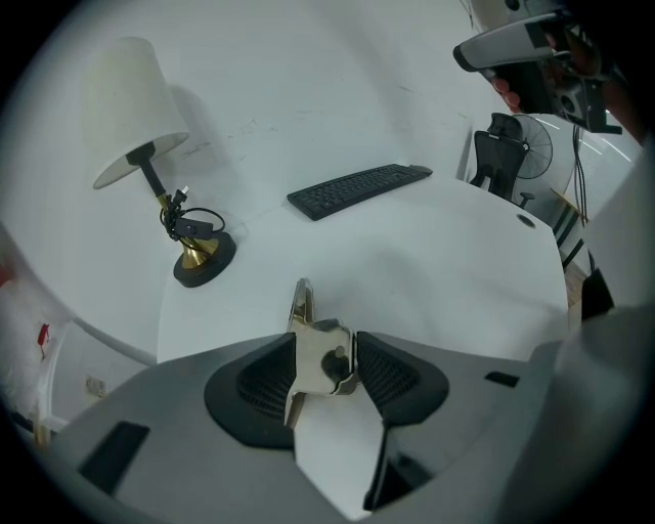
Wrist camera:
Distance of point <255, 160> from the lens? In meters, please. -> 0.288m.
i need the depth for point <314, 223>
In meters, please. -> 0.307m.
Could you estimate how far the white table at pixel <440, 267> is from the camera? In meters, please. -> 0.199m.
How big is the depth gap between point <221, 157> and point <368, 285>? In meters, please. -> 0.049m.
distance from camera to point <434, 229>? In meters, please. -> 0.258m.
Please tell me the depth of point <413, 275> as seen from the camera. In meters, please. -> 0.196m.
